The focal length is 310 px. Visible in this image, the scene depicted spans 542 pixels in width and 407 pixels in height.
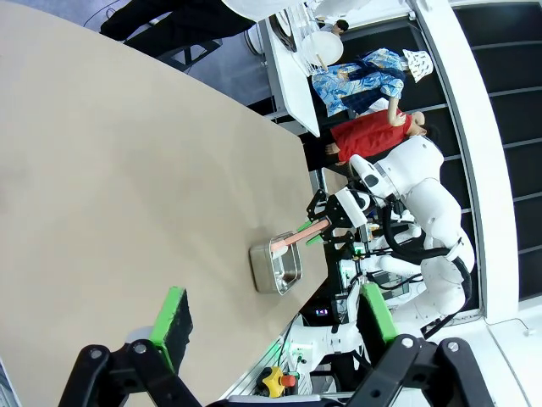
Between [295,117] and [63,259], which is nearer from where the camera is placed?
[63,259]

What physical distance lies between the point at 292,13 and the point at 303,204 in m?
1.181

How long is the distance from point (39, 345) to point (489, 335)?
14.778 feet

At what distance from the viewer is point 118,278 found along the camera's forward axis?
1.104 feet

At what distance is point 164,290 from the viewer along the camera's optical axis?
40.6 cm

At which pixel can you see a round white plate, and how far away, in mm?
(322, 47), 1577 mm

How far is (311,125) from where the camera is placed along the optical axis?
1.560m

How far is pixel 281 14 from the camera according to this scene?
1.347 m

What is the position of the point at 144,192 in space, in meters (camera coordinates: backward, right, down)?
(-0.408, -0.176, -0.021)

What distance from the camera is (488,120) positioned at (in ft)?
10.301

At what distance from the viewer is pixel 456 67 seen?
127.55 inches

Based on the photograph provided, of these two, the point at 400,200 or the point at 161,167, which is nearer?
the point at 161,167

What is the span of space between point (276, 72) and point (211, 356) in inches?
44.66

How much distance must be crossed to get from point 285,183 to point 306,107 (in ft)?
2.485

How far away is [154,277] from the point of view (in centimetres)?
39.3

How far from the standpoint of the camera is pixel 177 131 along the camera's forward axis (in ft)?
1.647

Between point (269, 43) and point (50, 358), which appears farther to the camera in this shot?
point (269, 43)

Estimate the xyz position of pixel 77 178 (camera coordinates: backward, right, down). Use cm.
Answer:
(-30.6, -22.2, -3.4)
